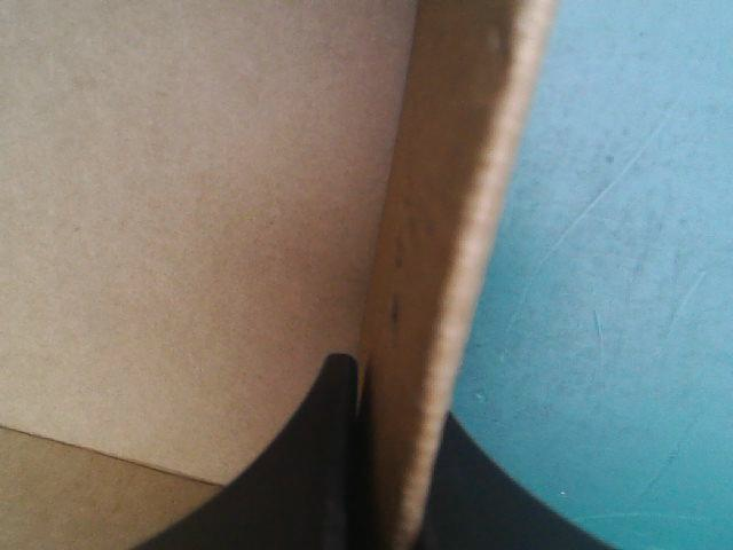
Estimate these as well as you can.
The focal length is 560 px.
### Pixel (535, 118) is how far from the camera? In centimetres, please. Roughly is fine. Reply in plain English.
The estimated depth of pixel (535, 118) from the camera is 19 centimetres.

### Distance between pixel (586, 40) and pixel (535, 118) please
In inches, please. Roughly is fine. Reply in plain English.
A string stretched from pixel (586, 40) to pixel (535, 118) would measure 1 inch.

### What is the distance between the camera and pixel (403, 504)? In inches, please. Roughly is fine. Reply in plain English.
Pixel (403, 504) sits 3 inches from the camera.

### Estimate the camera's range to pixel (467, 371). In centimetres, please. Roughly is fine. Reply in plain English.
From the viewpoint of this photo, pixel (467, 371) is 20 centimetres away.

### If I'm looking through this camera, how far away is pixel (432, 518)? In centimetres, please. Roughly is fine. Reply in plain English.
The camera sees pixel (432, 518) at a depth of 7 centimetres.

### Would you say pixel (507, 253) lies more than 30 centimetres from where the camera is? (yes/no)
no

